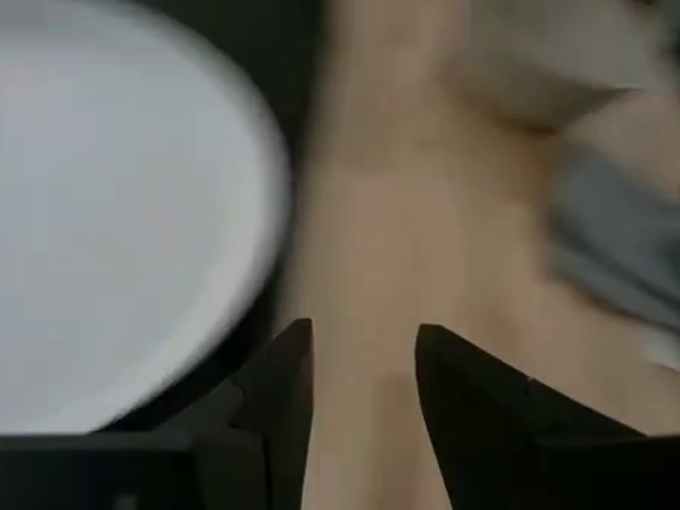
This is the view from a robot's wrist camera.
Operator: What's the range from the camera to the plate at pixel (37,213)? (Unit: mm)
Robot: In this image, the depth of the plate at pixel (37,213) is roughly 213 millimeters.
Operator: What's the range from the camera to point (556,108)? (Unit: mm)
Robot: In this image, the depth of point (556,108) is roughly 357 millimeters.
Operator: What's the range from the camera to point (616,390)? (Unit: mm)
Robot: In this image, the depth of point (616,390) is roughly 273 millimeters.
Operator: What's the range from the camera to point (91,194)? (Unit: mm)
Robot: In this image, the depth of point (91,194) is roughly 226 millimeters.
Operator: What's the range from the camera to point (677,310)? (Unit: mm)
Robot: In this image, the depth of point (677,310) is roughly 305 millimeters.
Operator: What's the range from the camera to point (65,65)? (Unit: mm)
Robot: In this image, the depth of point (65,65) is roughly 267 millimeters.
